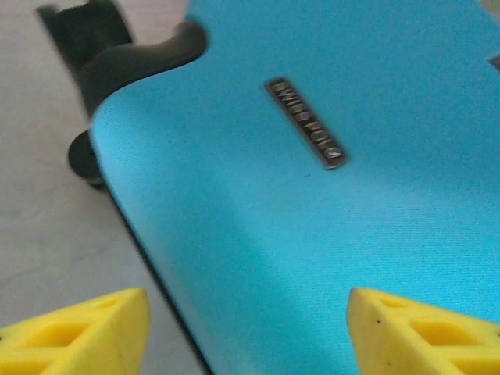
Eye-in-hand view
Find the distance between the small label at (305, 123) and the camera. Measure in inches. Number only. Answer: 6.0
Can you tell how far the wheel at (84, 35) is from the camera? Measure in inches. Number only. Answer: 6.7
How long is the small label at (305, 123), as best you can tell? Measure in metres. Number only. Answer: 0.056
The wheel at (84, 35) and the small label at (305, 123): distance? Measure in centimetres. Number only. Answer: 13.3
